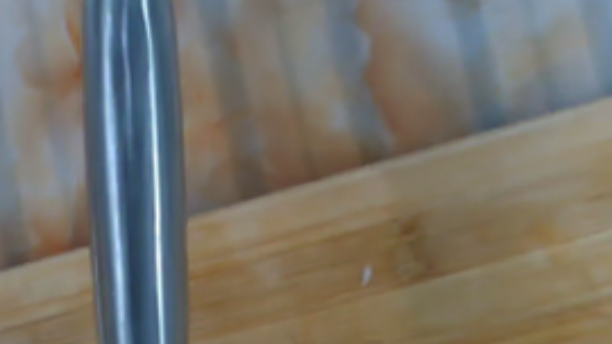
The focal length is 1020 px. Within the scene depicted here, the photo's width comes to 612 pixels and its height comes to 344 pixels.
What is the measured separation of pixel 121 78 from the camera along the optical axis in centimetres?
16.0

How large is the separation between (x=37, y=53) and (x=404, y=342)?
0.497 feet

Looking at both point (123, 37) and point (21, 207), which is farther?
point (21, 207)

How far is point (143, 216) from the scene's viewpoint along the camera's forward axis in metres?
0.160

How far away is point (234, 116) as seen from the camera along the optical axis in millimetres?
338

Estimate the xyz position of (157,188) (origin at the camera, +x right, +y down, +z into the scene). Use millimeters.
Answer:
(-23, 3, 161)

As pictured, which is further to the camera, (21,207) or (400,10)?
(400,10)

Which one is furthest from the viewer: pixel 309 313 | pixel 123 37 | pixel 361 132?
pixel 361 132

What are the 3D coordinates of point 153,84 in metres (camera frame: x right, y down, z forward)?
(-0.024, -0.014, 0.161)

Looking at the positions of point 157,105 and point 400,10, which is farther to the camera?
point 400,10

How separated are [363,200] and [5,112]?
12.0 cm

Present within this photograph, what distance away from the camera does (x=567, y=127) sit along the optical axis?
33.1 cm

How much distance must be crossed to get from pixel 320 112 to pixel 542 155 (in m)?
0.070

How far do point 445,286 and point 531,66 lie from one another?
0.082m

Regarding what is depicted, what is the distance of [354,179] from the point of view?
0.321 meters

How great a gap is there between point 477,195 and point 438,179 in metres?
0.012

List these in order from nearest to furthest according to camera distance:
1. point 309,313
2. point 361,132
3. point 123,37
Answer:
point 123,37 → point 309,313 → point 361,132

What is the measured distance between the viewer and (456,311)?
1.038ft

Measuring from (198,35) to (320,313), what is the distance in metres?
0.102

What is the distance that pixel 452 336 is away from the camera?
0.315 metres

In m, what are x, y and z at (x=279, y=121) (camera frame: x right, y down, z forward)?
(-0.009, -0.017, 0.339)

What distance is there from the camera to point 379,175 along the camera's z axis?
322mm

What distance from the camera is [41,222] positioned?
0.326m
